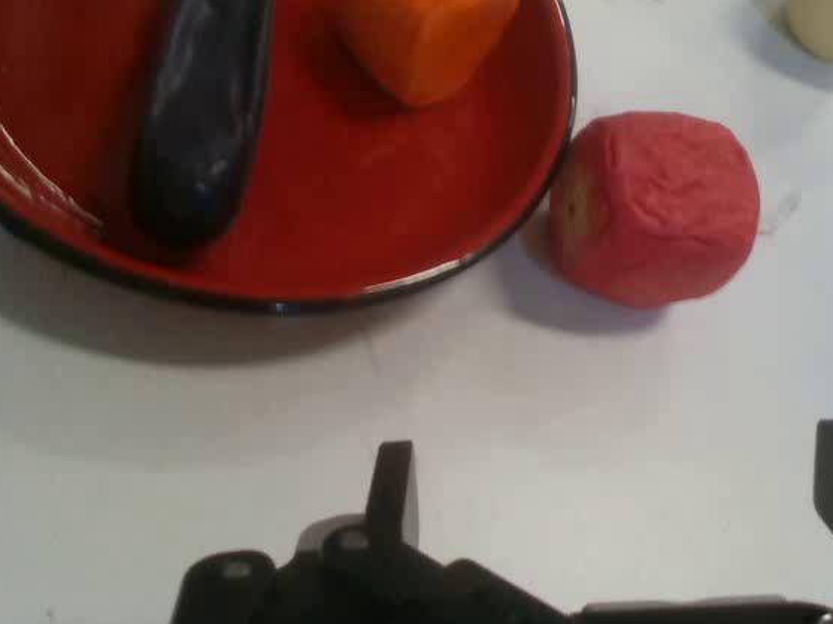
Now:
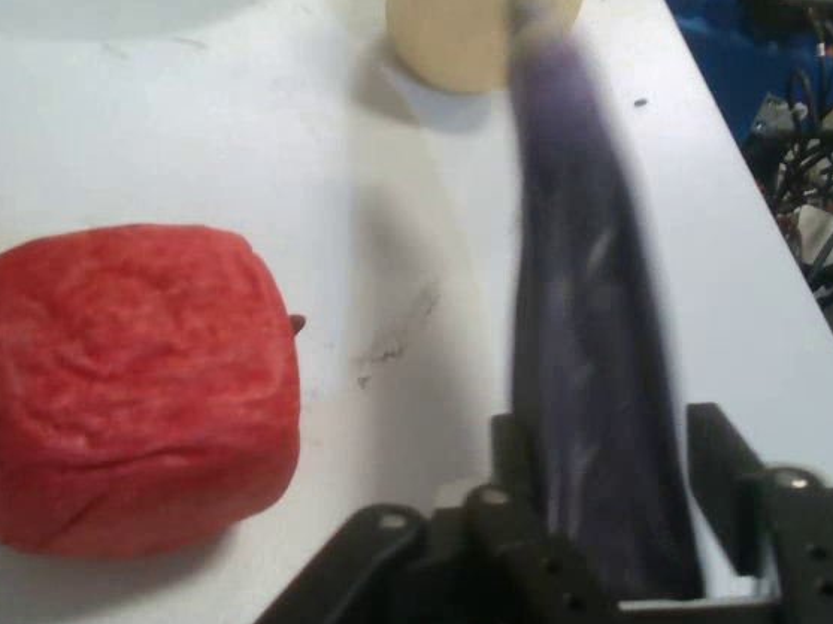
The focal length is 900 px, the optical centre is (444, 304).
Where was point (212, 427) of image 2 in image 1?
[717, 231]
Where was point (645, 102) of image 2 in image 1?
out of view
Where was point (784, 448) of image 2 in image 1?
out of view
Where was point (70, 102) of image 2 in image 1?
[584, 30]
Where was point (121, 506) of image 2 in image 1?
[659, 263]
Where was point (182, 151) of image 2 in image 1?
[646, 73]
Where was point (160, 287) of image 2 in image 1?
[694, 149]
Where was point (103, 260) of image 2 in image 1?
[666, 129]
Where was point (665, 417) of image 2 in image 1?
out of view
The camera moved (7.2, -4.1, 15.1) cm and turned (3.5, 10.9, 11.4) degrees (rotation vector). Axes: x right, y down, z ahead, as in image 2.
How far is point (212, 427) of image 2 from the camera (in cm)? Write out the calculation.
In image 1: (717, 231)
Lens distortion: small
Without the rotation = (717, 231) rotated by (-3.5, -10.9, -11.4) degrees = (525, 254)
Disparity in x = 525 - 212 = 313 px
Pixels from centre = 525 - 444 = 81 px
Depth = (focal length × move right - pixels from centre × move ahead) / disparity = (900 × 7.2 - 81 × 15.1) / 313 = (6480 - 1223.1) / 313 = 5256.9 / 313 = 16.8 cm
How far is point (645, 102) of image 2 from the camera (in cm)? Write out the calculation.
In image 1: out of view, so can't triangulate
Estimated depth ≈ 39.4 cm
